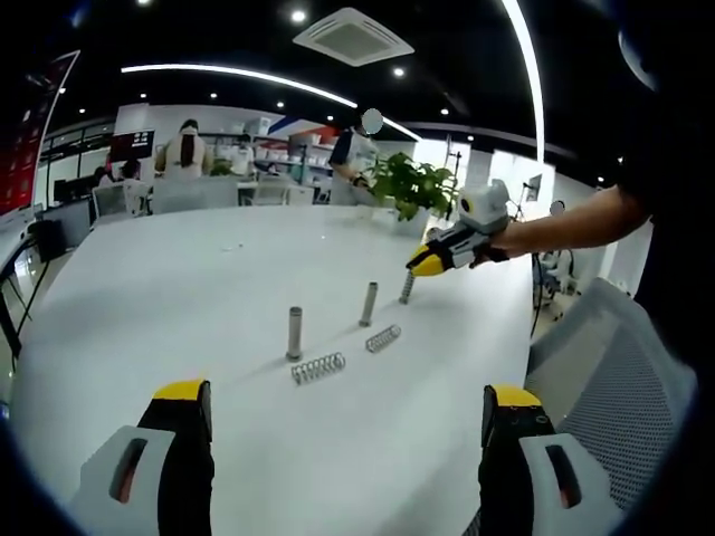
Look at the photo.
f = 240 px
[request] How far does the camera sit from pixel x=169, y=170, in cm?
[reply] Roughly 155.6 centimeters
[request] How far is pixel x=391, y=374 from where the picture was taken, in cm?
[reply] Roughly 22.2 centimeters
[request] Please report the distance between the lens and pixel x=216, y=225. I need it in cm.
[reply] Roughly 66.4 centimeters
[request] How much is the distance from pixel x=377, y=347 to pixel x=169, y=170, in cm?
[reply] Roughly 244.8 centimeters
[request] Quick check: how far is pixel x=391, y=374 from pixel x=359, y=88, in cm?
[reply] Roughly 528.4 centimeters
